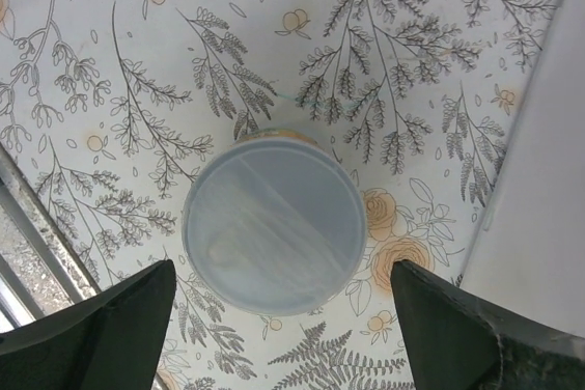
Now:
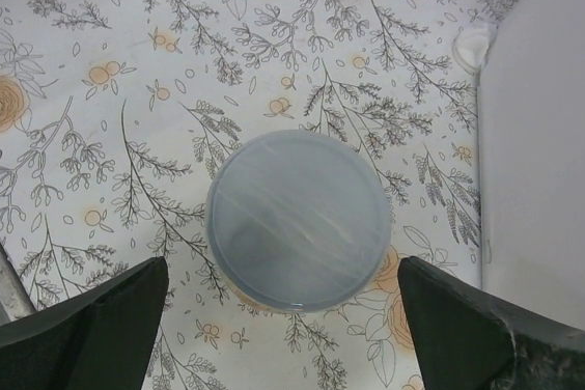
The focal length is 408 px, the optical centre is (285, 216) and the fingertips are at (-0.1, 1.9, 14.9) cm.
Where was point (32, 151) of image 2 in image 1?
[24, 65]
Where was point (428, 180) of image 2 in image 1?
[452, 130]
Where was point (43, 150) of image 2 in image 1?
[34, 64]
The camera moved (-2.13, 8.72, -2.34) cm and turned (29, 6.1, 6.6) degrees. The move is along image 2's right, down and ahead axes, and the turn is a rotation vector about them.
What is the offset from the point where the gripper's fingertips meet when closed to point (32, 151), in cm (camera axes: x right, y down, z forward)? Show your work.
Same point in image 1: (24, 65)
Lens distortion: small
Without the rotation = (24, 65) rotated by (-29, -6.1, -6.6) degrees = (-35, 310)
Parallax in y = 310 - 151 = 159 px
Pixels from centre = 310 - 216 = 94 px
Depth = (focal length * move down - pixels from centre * move ahead) / parallax = (408 * 8.72 - 94 * (-2.34)) / 159 = (3557.76 - (-219.96)) / 159 = 3777.72 / 159 = 23.8 cm
Right of the camera ~ -15.0 cm
Down from the camera ~ -3.8 cm
Offset = (right, down, depth) - fingertips = (-15.0, -3.8, 23.8) - (-0.1, 1.9, 14.9) = (-14.9, -5.7, 8.9) cm
Would the fingertips close on that exact spot? no
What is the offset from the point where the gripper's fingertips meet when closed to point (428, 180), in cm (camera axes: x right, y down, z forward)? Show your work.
Same point in image 1: (452, 130)
Lens distortion: small
Without the rotation = (452, 130) rotated by (-29, -6.1, -6.6) degrees = (406, 324)
Parallax in y = 324 - 180 = 144 px
Pixels from centre = 324 - 216 = 108 px
Depth = (focal length * move down - pixels from centre * move ahead) / parallax = (408 * 8.72 - 108 * (-2.34)) / 144 = (3557.76 - (-252.72)) / 144 = 3810.48 / 144 = 26.5 cm
Right of the camera = (x - centre x) * depth / focal length = (428 - 285) * 26.5 / 408 = 9.3 cm
Down from the camera = (y - centre y) * depth / focal length = (180 - 216) * 26.5 / 408 = -2.3 cm
Offset = (right, down, depth) - fingertips = (9.3, -2.3, 26.5) - (-0.1, 1.9, 14.9) = (9.4, -4.2, 11.6) cm
Would the fingertips close on that exact spot? no
